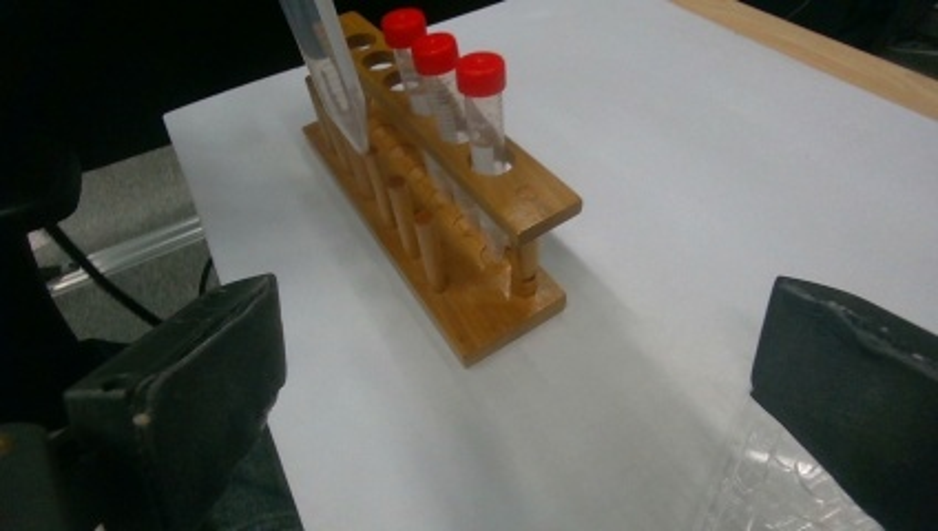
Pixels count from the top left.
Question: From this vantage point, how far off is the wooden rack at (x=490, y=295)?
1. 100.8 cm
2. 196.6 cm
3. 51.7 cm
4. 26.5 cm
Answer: 4

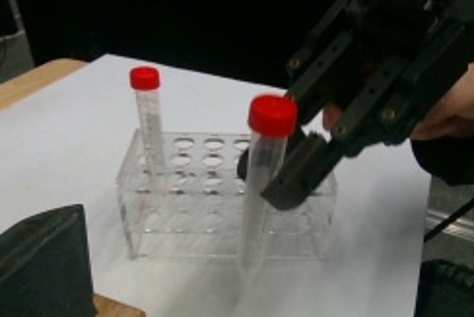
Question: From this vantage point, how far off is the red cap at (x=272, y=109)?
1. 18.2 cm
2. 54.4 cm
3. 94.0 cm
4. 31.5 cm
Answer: 1

